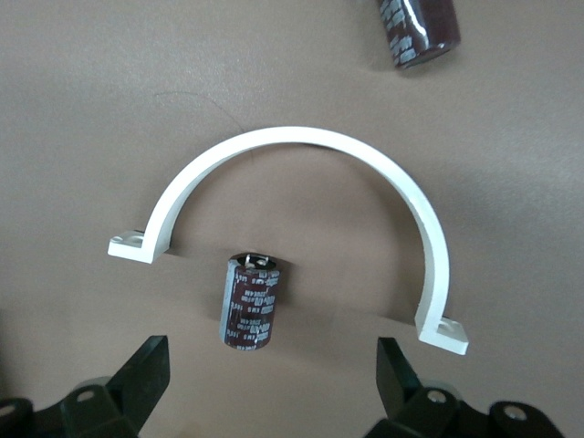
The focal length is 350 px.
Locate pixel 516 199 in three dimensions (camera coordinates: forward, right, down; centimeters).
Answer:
(18.9, 12.0, -1.3)

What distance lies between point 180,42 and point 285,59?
0.056 metres

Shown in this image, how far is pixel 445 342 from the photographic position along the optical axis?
0.183 metres

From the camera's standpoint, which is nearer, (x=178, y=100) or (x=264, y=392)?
(x=178, y=100)

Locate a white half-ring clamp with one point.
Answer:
[301, 138]

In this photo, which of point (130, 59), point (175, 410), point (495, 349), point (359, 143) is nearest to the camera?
point (359, 143)

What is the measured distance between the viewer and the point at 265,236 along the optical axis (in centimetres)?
20.5

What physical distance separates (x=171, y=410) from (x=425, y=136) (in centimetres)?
23.5

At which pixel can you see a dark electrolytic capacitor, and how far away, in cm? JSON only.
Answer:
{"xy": [251, 301], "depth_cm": 18.4}

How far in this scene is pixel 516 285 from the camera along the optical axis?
20.0 centimetres

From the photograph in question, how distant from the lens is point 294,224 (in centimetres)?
20.2

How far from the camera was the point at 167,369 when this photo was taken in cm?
15.2

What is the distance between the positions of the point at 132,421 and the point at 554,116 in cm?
23.1

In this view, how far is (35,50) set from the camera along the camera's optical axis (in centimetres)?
19.1

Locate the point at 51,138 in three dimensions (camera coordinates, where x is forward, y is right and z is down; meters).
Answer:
(0.201, -0.140, -0.049)

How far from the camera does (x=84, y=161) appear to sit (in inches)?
7.98

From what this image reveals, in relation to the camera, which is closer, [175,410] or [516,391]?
[516,391]

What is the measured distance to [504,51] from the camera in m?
0.174

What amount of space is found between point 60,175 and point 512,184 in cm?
25.5
